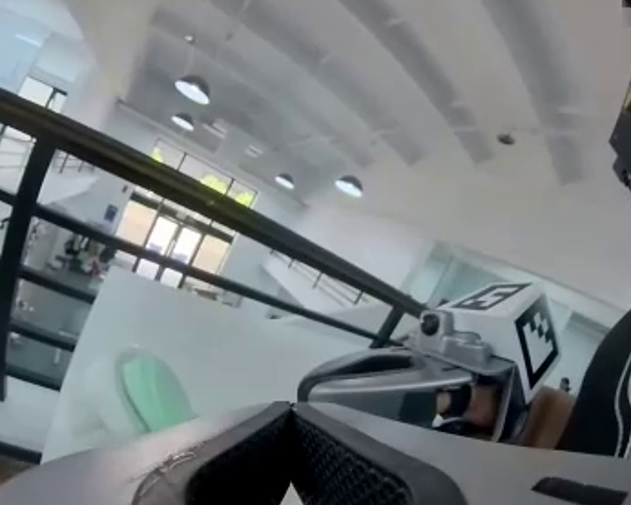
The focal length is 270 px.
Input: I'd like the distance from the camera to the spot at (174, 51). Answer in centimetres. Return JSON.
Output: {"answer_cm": 418.7}
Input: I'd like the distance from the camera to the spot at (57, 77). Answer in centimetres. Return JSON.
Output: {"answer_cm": 344.4}
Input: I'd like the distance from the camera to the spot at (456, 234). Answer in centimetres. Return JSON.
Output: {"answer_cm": 472.8}
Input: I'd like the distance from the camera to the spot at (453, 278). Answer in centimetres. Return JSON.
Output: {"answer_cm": 581.3}
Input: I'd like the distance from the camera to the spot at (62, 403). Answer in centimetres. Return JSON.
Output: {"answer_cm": 17.7}
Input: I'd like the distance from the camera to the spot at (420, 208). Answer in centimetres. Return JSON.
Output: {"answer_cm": 531.4}
